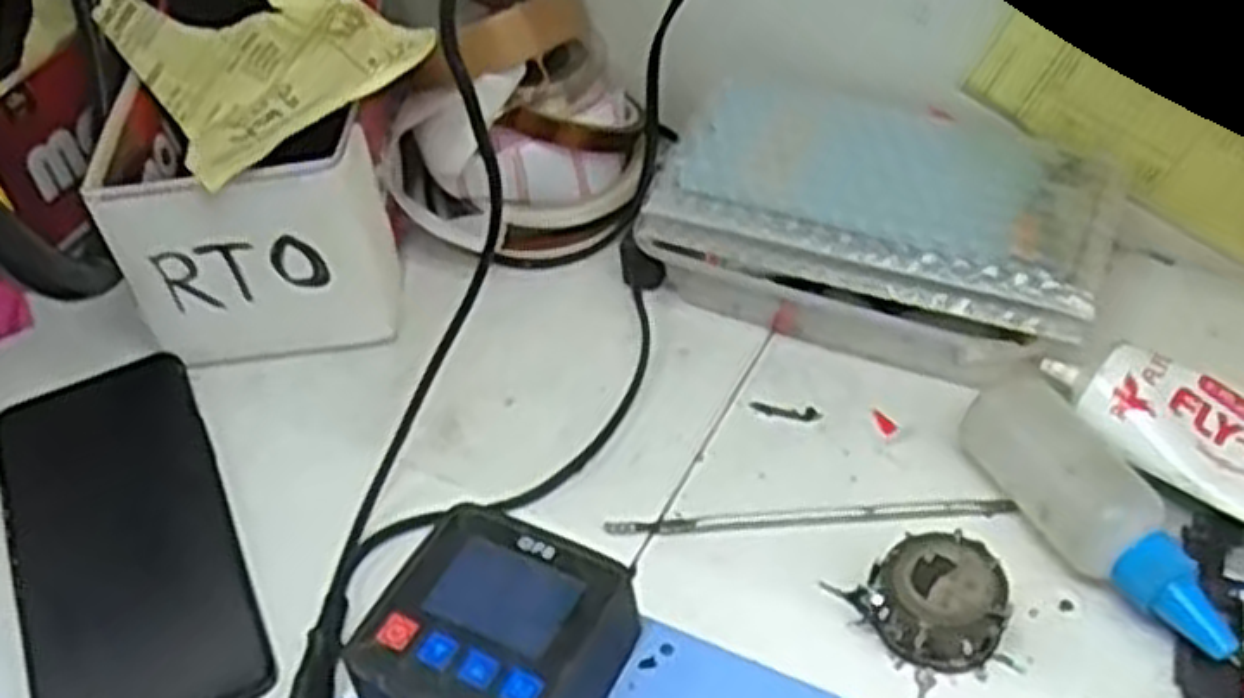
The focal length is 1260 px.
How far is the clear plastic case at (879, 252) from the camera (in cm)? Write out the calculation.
Opposite edges: (662, 161), (1100, 284)
Physical span ≈ 18.2 cm
Span in the image = √((1100 − 662)² + (284 − 161)²) = 455 px
Distance = focal length × physical span ÷ span in the image = 1260 × 18.2 ÷ 455 = 50.4 cm
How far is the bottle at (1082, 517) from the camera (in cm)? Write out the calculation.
Opposite edges: (980, 390), (1233, 654)
Physical span ≈ 11.9 cm
Span in the image = √((1233 − 980)² + (654 − 390)²) = 366 px
Distance = focal length × physical span ÷ span in the image = 1260 × 11.9 ÷ 366 = 41.0 cm
